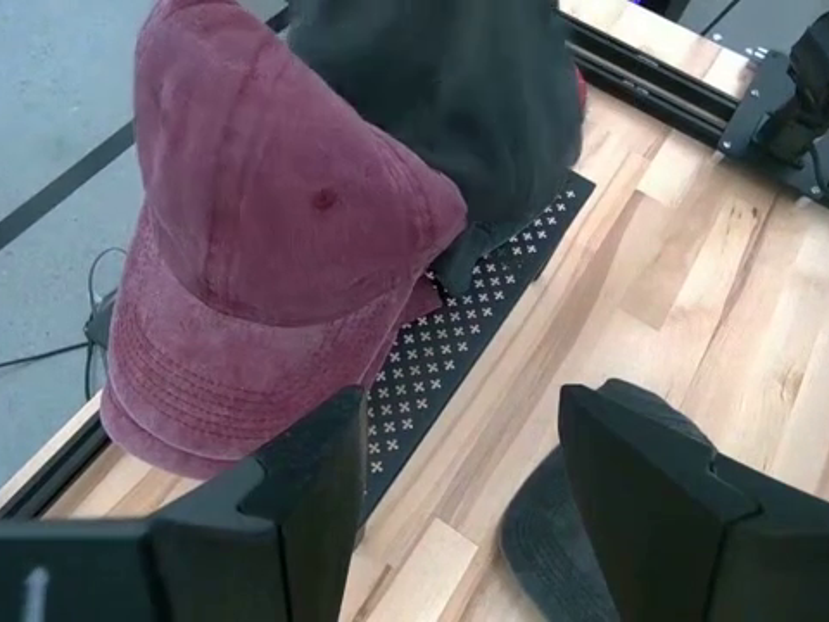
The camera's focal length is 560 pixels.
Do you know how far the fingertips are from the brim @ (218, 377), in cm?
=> 18.3
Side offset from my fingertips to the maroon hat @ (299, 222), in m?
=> 0.054 to the left
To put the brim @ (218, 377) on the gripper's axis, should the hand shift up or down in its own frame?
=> down
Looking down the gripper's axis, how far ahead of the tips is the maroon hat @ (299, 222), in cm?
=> 10.9
